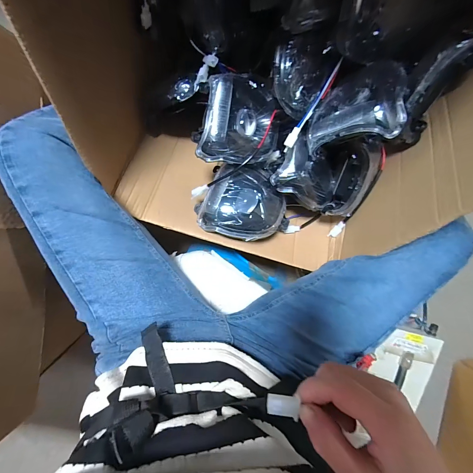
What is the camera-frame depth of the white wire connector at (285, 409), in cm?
17.3
